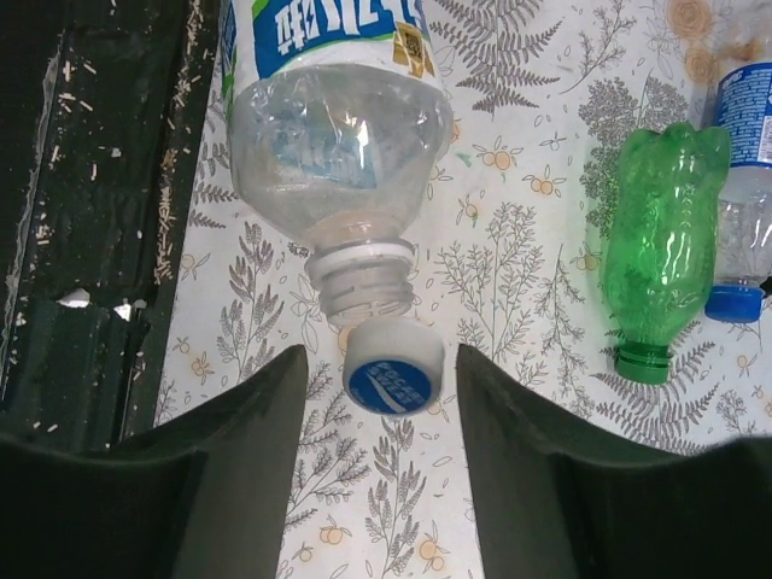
If detections are sorted by top-left-origin y in ascending order, which comes first, the green bottle located at x=660, y=258 or the green cap located at x=642, y=362?
Answer: The green bottle
Calling sorted(objects, key=lambda o: o.y) on pixel coordinates with y pointing down, which is last, the green bottle located at x=660, y=258 or the green cap located at x=642, y=362?
Answer: The green cap
